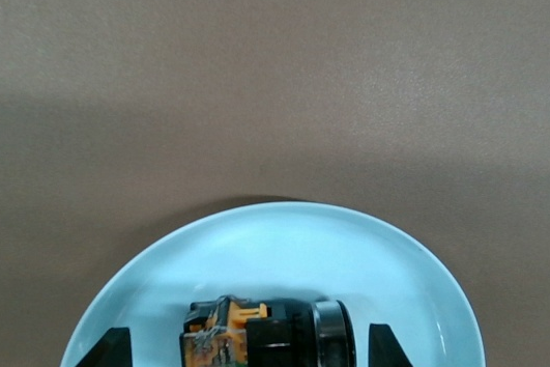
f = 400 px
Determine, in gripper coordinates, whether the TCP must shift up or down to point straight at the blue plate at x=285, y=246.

Up

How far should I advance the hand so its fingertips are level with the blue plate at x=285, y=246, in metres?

Approximately 0.013 metres

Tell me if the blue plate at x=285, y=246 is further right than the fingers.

Yes

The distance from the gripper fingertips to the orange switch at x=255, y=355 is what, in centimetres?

Approximately 1.2 centimetres

